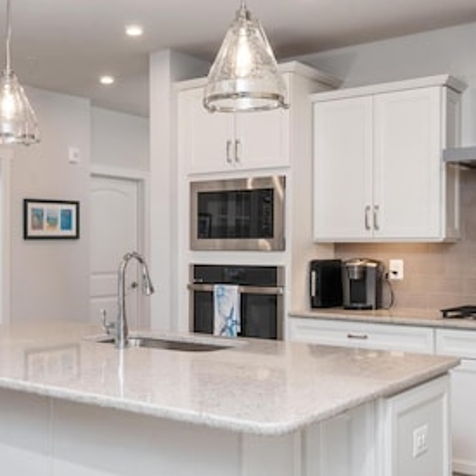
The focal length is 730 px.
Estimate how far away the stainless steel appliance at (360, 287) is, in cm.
432.0
